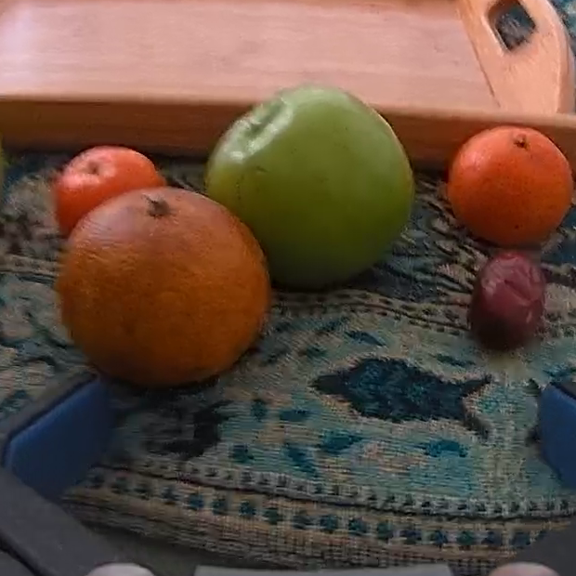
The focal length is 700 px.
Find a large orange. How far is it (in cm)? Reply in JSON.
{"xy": [163, 286], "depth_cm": 15.1}
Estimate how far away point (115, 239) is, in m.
0.157
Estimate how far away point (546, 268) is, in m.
0.209
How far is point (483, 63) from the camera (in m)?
0.342
